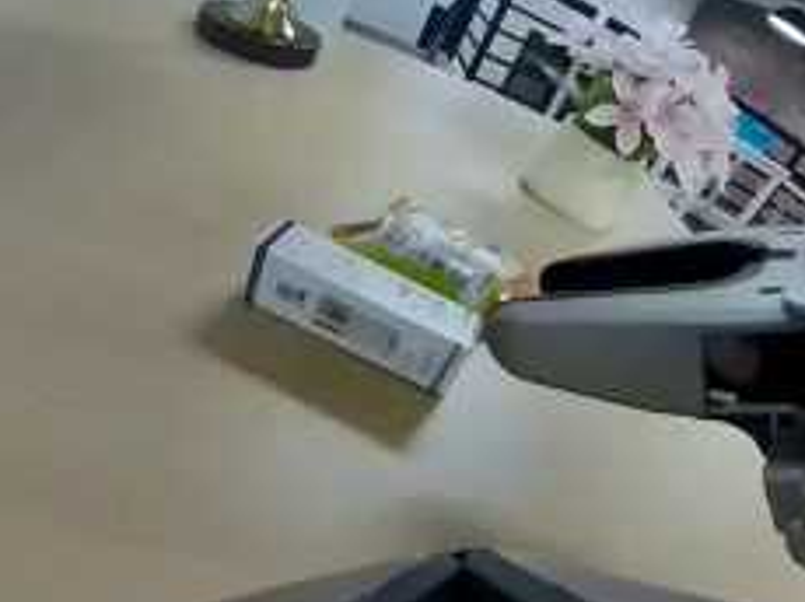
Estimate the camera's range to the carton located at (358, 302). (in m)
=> 0.222
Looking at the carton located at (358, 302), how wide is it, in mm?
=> 41
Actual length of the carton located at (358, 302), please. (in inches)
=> 4.0
